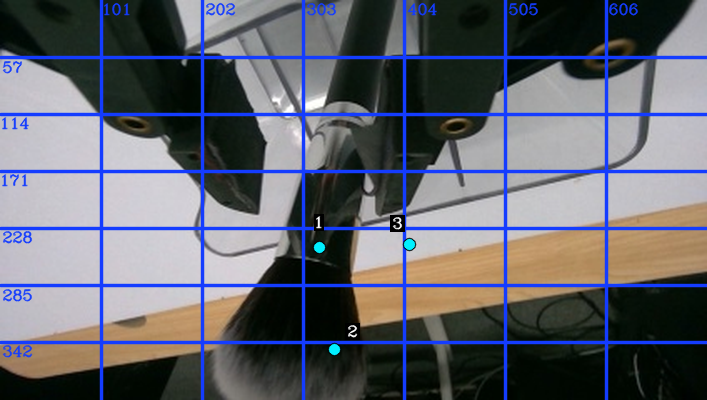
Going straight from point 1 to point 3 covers 176 millimeters.
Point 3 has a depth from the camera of 254 millimeters.
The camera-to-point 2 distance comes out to 75 millimeters.
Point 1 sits 86 millimeters from the camera.
